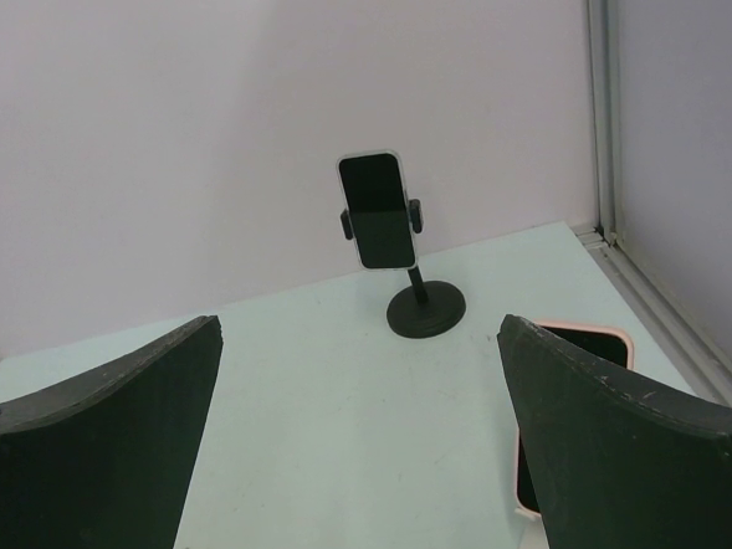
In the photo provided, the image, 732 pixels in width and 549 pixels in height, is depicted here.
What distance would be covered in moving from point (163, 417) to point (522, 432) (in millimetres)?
91

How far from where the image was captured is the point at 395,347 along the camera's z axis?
647 millimetres

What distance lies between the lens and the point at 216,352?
0.15 metres

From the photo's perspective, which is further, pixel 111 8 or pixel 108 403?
pixel 111 8

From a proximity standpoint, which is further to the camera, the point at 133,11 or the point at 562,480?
the point at 133,11

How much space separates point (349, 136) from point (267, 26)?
0.590 feet

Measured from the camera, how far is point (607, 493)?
85mm

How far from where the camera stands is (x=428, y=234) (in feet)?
2.61

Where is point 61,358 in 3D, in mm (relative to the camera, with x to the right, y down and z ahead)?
(-563, 155, 887)

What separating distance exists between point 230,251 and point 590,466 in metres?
0.78

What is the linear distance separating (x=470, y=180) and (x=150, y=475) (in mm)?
702

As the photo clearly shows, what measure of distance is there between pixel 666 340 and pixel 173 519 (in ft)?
1.95

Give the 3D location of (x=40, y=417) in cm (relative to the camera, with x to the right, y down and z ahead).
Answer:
(-5.0, 2.2, 7.4)

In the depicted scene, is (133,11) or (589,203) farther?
(589,203)

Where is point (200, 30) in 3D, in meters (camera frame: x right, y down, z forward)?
(-0.218, -0.323, 0.633)

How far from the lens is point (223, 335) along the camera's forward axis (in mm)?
792

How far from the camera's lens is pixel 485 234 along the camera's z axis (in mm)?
795

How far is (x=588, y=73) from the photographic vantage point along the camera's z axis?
0.66m

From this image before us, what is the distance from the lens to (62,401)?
0.08 metres

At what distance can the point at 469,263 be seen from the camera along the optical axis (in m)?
0.76

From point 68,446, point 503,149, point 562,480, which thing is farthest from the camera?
point 503,149

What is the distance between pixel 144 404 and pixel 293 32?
2.100 ft

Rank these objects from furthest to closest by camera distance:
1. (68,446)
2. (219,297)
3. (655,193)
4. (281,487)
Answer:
(219,297), (655,193), (281,487), (68,446)
